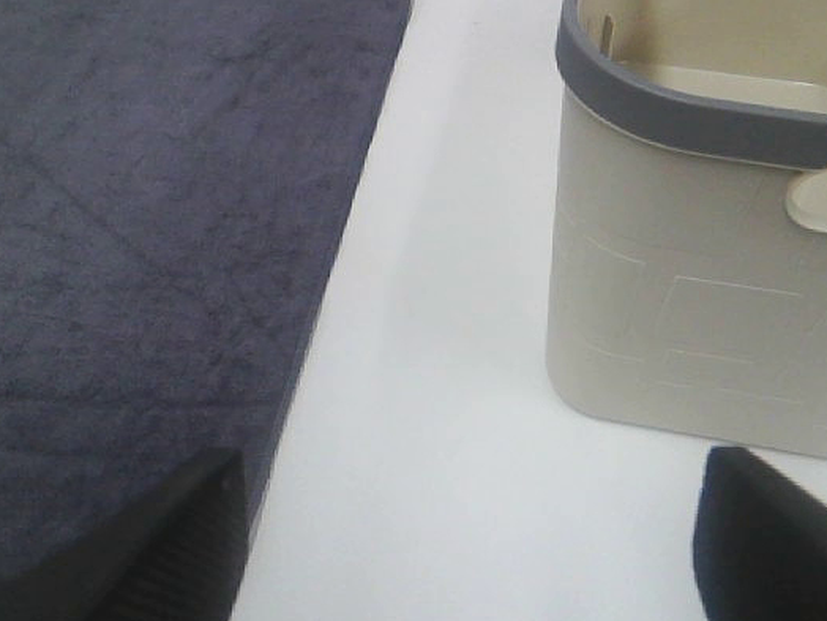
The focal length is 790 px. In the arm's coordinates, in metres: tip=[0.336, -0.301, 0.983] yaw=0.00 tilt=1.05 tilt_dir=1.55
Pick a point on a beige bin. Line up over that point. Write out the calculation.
Beige bin: pixel (764, 242)
Going straight down, the gripper lands: below the image
Offset right in the image ≈ 0.107 m
Offset up in the image ≈ 0.134 m
Image right, in the arm's axes = (cos(yaw), sin(yaw)) = (cos(0.00), sin(0.00)) = (1.000, 0.000)
Image up, in the arm's axes = (-sin(yaw), cos(yaw)) = (0.000, 1.000)
Move = offset right × image right + offset up × image up = 0.107 × (1.000, 0.000) + 0.134 × (0.000, 1.000) = (0.107, 0.134) m
Target = tip + move = (0.336, -0.301) + (0.107, 0.134) = (0.443, -0.167) m
Length of the move = √(0.107² + 0.134²) = 0.171 m
Lined up to begin with (within 0.02 m)? 0.171 ≥ 0.02, so no
